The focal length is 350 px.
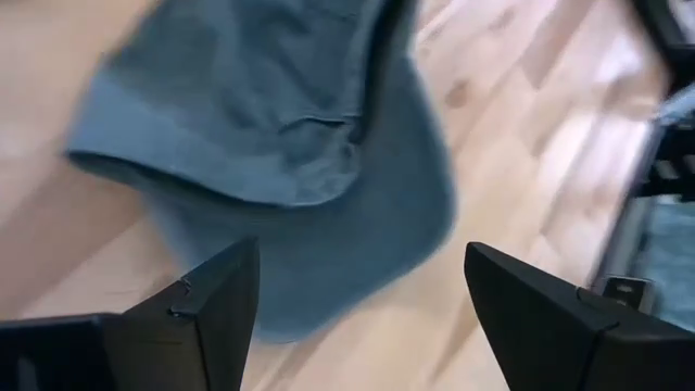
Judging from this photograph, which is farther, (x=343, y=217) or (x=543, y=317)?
(x=343, y=217)

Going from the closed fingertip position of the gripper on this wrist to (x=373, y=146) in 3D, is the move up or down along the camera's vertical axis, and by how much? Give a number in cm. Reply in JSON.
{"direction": "up", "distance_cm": 5.3}

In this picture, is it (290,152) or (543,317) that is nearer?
(543,317)

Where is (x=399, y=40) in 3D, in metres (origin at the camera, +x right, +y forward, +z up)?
(0.028, 0.203, 0.091)

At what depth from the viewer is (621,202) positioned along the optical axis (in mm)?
431

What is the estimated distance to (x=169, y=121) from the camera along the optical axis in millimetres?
177

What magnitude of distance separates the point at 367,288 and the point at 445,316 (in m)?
0.082

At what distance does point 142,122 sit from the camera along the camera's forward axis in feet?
0.534

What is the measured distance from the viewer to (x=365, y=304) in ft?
0.820

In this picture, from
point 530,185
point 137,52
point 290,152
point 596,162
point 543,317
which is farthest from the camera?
point 596,162

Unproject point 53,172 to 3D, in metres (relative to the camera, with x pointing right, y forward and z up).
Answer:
(-0.152, 0.178, 0.013)

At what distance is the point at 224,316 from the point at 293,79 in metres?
0.195

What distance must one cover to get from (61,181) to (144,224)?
4.4 cm

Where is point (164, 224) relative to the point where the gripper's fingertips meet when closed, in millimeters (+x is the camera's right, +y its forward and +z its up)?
(-99, 58, 7)

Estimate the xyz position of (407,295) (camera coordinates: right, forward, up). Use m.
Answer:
(0.044, 0.267, -0.074)

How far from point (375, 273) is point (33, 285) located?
0.187 metres

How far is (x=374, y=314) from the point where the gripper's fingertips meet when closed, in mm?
157

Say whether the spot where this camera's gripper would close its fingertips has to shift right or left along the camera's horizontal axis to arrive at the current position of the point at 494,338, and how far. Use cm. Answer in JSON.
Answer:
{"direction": "right", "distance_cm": 2.8}

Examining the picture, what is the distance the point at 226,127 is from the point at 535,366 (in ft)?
0.611

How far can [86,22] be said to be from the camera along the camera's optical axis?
19.3 cm

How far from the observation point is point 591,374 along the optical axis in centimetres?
6.2

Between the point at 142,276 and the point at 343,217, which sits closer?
the point at 142,276

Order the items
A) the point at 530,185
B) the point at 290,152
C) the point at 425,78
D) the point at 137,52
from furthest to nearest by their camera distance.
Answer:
1. the point at 530,185
2. the point at 425,78
3. the point at 290,152
4. the point at 137,52

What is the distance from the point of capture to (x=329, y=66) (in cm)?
24.3

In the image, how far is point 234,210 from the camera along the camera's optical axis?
0.192m

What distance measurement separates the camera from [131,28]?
0.668ft

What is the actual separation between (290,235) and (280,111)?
8.1 centimetres
